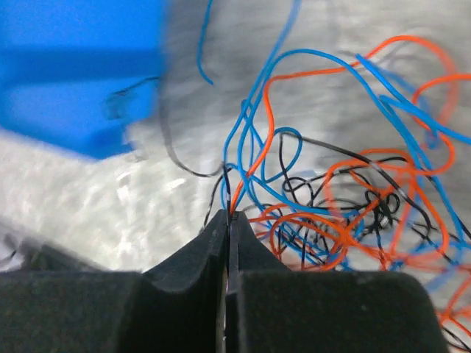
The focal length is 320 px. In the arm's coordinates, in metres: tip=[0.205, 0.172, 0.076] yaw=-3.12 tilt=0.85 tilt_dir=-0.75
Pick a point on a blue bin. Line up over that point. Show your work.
Blue bin: at (60, 51)
Going straight down, the gripper lands at: (297, 181)
Offset right in the image ≈ -0.095 m
Offset up in the image ≈ 0.075 m
Image right, in the arm's axes = (cos(yaw), sin(yaw)) = (cos(-3.12), sin(-3.12)) = (-1.000, -0.022)
Image up, in the arm's axes = (-sin(yaw), cos(yaw)) = (0.022, -1.000)
Move = offset right × image right + offset up × image up = -0.095 × (-1.000, -0.022) + 0.075 × (0.022, -1.000) = (0.097, -0.073) m
Target = tip + move = (0.205, 0.172) + (0.097, -0.073) = (0.302, 0.099) m
Length of the move = √(0.097² + (-0.073)²) = 0.121 m
Already lined up (within 0.02 m)? 0.121 ≥ 0.02, so no
